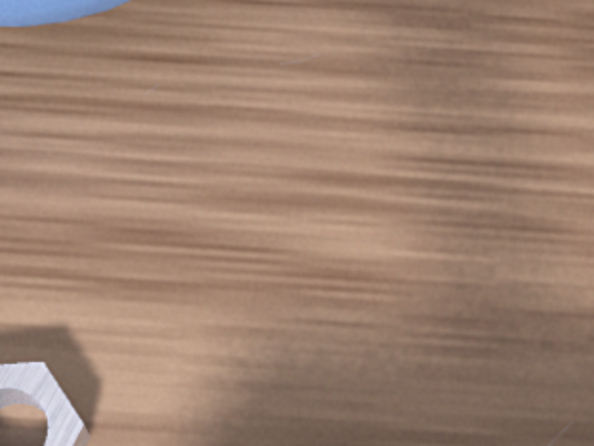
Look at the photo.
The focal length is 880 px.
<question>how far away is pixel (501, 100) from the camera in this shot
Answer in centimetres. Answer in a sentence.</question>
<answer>The image puts pixel (501, 100) at a depth of 27.3 centimetres.</answer>
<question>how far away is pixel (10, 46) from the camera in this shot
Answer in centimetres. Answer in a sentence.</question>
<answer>The image puts pixel (10, 46) at a depth of 26.1 centimetres.</answer>
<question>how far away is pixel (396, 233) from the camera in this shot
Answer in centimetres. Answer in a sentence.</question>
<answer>The image puts pixel (396, 233) at a depth of 25.0 centimetres.</answer>
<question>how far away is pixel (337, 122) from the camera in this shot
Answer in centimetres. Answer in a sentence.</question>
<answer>The image puts pixel (337, 122) at a depth of 26.3 centimetres.</answer>
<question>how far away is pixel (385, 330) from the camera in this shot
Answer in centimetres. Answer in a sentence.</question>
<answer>The image puts pixel (385, 330) at a depth of 23.8 centimetres.</answer>
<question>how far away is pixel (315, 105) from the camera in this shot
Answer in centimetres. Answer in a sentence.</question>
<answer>The image puts pixel (315, 105) at a depth of 26.4 centimetres.</answer>
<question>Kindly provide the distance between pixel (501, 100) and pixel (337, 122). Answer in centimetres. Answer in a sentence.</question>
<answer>Pixel (501, 100) and pixel (337, 122) are 5.0 centimetres apart.</answer>
